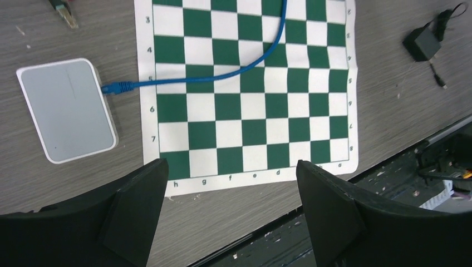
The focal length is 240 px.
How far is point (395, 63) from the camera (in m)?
0.426
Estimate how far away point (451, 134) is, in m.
0.464
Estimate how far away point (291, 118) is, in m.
0.361
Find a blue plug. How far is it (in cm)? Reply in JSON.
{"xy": [117, 87], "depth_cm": 27.4}
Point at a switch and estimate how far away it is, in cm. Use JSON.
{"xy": [67, 111], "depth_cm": 25.3}
